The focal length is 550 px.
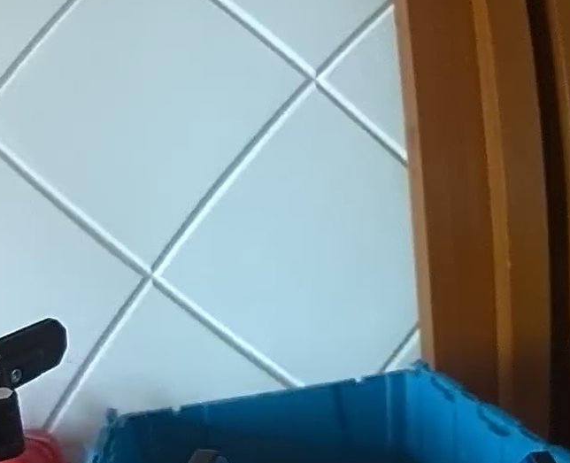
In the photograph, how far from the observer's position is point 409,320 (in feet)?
2.99

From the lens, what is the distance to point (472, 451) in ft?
1.58

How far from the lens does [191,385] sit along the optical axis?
858 mm

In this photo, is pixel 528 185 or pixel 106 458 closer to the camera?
pixel 106 458

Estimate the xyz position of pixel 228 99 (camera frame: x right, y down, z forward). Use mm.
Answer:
(-94, -213, 864)

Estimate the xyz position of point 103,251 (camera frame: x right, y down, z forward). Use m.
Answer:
(-0.289, 0.025, 0.838)

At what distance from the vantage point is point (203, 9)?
855mm

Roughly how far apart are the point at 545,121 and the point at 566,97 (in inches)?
2.16

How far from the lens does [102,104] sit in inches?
32.85

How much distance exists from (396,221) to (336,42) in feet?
1.07

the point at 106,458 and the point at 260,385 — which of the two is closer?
the point at 106,458

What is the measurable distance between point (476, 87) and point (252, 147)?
1.205ft

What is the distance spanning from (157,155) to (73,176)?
14.0cm

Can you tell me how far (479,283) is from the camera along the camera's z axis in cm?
81.8

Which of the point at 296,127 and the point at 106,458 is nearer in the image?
the point at 106,458

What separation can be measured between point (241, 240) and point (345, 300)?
0.653 feet

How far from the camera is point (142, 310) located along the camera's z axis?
846mm

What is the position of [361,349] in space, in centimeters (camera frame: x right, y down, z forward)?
(12.8, 19.8, 90.0)

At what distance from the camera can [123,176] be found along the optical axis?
841mm

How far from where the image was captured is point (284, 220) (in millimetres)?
880

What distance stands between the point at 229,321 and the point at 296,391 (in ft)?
0.85
